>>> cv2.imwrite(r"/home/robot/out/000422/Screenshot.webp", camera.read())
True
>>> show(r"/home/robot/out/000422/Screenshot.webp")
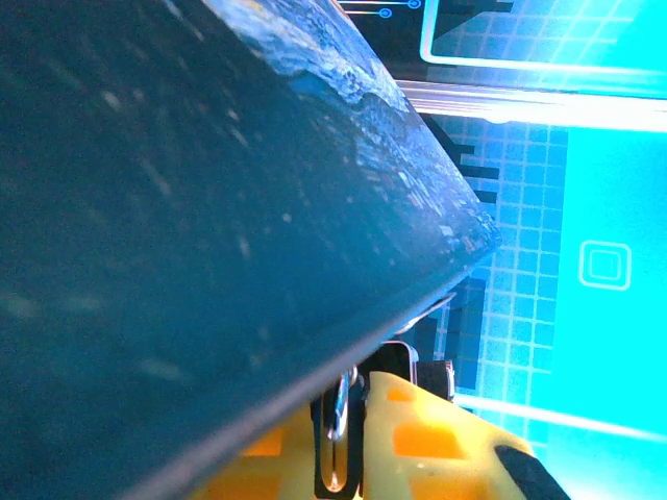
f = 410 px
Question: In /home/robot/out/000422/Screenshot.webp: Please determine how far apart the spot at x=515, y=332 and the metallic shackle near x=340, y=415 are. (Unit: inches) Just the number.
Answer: 25.4

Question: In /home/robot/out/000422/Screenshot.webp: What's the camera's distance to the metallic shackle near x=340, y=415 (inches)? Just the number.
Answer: 2.9

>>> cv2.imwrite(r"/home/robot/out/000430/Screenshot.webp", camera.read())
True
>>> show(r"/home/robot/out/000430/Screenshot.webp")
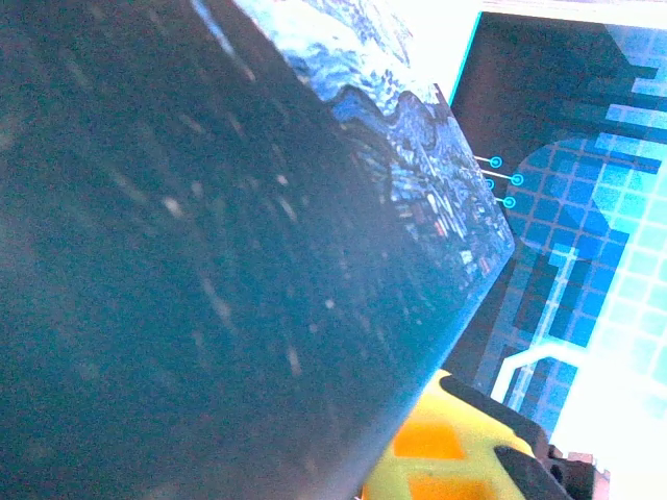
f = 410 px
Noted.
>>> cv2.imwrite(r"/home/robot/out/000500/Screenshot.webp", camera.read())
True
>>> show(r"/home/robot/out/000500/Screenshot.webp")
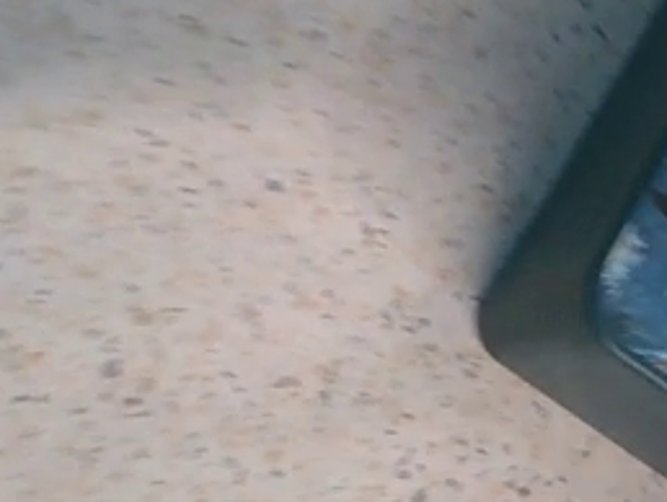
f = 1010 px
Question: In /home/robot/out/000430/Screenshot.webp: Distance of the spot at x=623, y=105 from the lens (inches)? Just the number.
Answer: 22.8

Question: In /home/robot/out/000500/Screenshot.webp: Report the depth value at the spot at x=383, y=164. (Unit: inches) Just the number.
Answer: 10.9

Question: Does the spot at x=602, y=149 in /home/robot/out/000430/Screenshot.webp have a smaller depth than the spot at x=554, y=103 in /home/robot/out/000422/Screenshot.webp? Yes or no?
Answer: Yes.

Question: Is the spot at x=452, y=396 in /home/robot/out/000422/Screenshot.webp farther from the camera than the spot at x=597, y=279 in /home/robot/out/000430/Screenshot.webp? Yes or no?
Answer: No.

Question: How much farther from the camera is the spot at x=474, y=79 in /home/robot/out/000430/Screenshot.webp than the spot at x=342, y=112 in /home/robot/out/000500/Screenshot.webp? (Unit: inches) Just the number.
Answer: 15.1

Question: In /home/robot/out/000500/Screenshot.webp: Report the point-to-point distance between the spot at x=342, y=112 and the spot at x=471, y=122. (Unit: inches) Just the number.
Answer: 1.5

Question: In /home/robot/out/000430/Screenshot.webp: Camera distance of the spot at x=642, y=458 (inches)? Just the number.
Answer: 21.8

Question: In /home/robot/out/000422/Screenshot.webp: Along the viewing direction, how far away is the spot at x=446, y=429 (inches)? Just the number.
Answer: 2.6

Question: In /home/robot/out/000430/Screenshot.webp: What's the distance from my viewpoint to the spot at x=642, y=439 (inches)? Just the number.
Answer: 21.8

